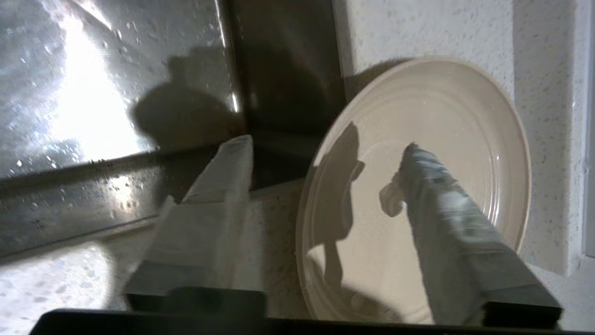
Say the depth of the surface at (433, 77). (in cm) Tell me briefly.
The surface at (433, 77) sits about 19.1 cm away.
